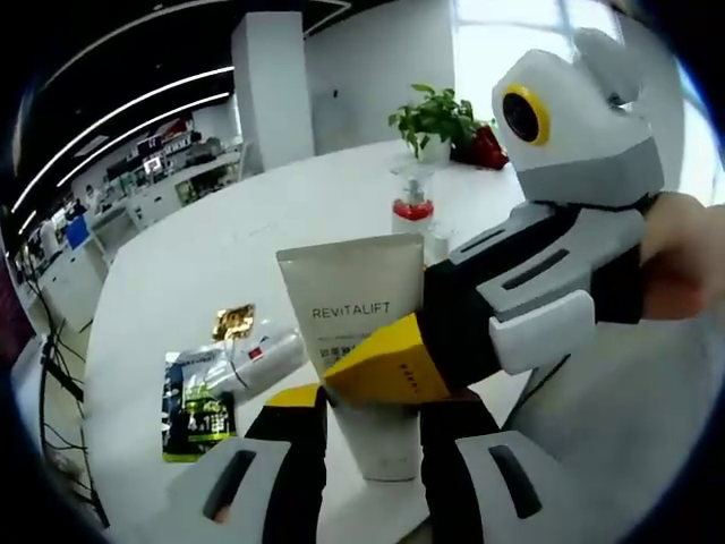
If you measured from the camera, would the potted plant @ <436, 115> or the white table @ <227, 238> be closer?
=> the white table
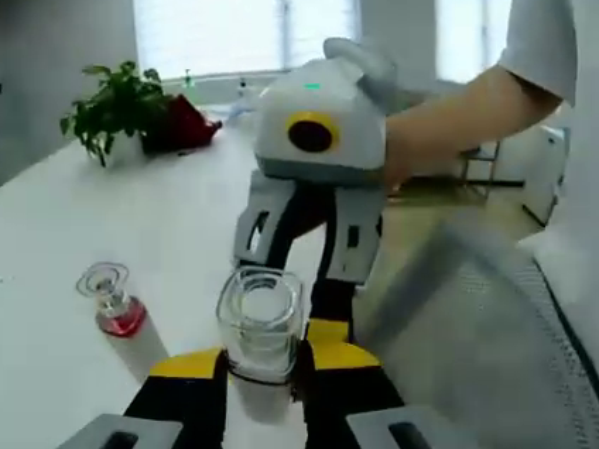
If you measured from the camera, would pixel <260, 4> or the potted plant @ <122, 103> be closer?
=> the potted plant @ <122, 103>
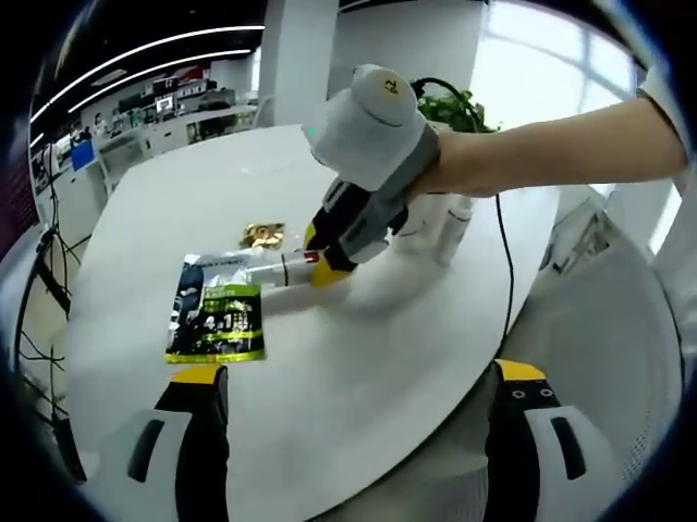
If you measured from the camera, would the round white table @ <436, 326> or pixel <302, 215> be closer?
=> the round white table @ <436, 326>
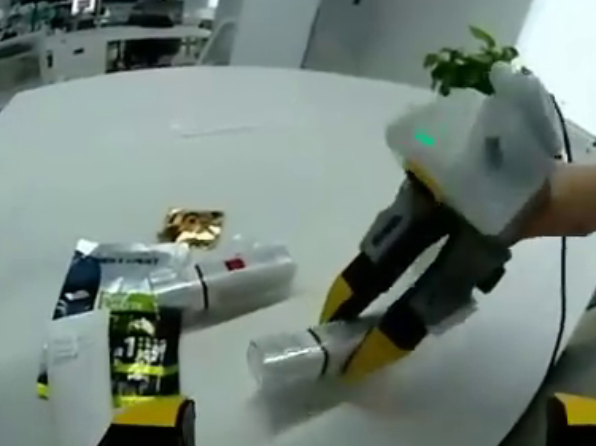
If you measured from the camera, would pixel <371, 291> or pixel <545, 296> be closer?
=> pixel <371, 291>
